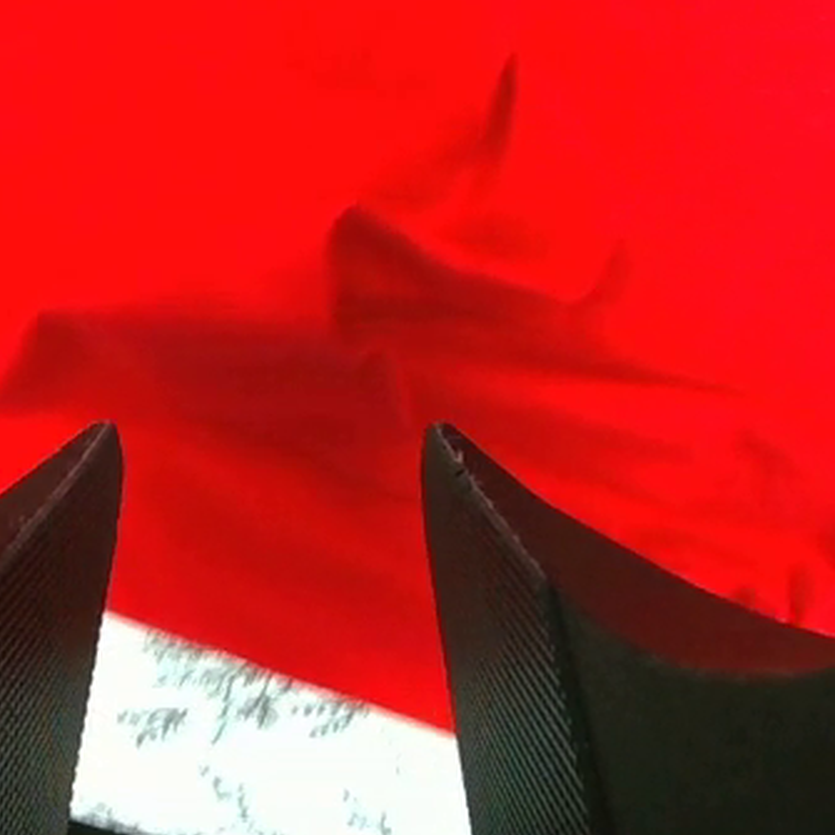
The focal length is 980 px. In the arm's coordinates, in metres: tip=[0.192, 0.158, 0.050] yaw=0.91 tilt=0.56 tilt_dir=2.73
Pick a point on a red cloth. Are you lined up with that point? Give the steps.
Red cloth: pixel (267, 90)
Where the gripper would land: (298, 368)
Error right in the image ≈ -0.005 m
Error up in the image ≈ 0.049 m
Image right, in the arm's axes = (cos(yaw), sin(yaw)) = (cos(0.91), sin(0.91)) = (0.614, 0.790)
Image up, in the arm's axes = (-sin(yaw), cos(yaw)) = (-0.790, 0.614)
Move = error right × image right + error up × image up = -0.005 × (0.614, 0.790) + 0.049 × (-0.790, 0.614) = (-0.042, 0.026) m
Target = tip + move = (0.192, 0.158) + (-0.042, 0.026) = (0.150, 0.184) m
Length of the move = √((-0.042)² + 0.026²) = 0.049 m
Lined up (within 0.02 m)? 0.049 ≥ 0.02, so no
